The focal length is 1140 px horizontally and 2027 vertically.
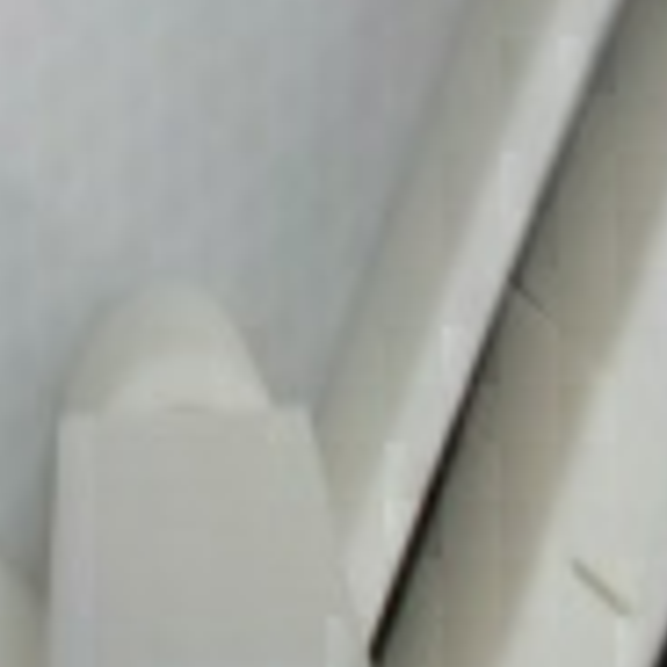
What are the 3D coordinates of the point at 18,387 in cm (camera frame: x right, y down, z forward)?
(-4.8, 0.5, 17.0)

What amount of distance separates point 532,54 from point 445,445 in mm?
39

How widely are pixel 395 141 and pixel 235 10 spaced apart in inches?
1.08

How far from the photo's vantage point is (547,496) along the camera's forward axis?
6.52 inches

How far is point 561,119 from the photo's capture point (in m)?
0.172

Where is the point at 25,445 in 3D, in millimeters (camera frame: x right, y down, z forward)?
(-47, 10, 171)

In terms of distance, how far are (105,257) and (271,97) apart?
29 millimetres

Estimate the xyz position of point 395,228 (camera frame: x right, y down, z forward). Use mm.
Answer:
(9, -9, 181)

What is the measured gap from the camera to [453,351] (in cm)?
17.2

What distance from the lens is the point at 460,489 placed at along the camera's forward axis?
186mm

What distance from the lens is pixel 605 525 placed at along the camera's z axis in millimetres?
166

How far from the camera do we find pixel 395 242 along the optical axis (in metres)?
0.181

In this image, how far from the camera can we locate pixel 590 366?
164mm

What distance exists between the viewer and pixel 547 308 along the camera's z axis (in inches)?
6.98

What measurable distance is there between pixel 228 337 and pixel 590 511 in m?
0.053

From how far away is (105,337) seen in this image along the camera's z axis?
170 millimetres

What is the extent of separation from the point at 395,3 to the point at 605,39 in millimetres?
30
